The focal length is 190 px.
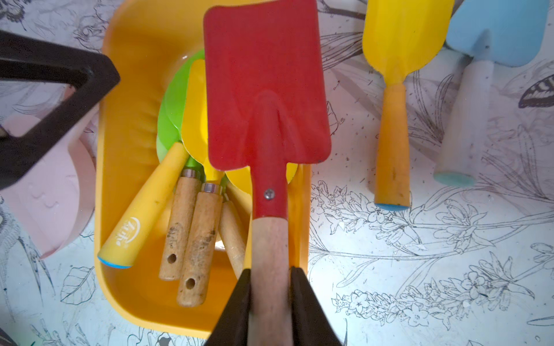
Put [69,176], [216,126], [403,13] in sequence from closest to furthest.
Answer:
[216,126] → [403,13] → [69,176]

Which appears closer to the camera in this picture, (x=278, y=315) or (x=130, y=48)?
(x=278, y=315)

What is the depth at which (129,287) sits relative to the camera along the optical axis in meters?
0.16

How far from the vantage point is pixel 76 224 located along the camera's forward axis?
0.21 m

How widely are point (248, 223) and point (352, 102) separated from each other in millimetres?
153

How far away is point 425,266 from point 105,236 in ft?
0.92

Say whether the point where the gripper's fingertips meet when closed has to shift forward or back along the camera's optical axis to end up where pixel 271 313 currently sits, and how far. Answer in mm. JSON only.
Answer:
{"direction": "back", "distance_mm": 22}

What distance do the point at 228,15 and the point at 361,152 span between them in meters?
0.15

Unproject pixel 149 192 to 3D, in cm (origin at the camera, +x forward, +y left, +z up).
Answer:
(16.2, 10.2, -1.8)

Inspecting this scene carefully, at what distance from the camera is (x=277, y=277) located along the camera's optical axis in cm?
7.7

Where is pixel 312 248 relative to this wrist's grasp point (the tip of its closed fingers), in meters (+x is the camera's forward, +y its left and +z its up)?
(0.100, -0.039, -0.023)

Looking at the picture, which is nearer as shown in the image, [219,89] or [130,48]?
[219,89]

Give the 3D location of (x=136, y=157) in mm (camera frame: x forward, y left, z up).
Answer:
(181, 127, 11)

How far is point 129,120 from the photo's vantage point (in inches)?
6.82

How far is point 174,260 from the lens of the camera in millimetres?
163

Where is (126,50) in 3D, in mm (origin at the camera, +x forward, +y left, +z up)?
(158, 119, 91)

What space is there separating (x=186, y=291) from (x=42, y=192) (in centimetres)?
24.4

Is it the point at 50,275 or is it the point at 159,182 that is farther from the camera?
the point at 50,275

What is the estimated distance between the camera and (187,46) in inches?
7.54

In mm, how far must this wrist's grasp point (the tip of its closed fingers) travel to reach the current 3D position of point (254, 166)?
54

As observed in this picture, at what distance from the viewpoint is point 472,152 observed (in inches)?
5.68

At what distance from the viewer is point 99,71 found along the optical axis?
11.9 cm

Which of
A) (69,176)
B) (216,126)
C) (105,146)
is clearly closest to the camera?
(216,126)

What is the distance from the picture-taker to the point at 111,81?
0.12m

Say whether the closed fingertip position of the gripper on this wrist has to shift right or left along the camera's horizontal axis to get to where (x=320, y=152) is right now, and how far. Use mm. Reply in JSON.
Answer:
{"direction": "right", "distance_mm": 27}

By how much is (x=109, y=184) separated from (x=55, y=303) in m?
0.21

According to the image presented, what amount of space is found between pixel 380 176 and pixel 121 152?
0.22 metres
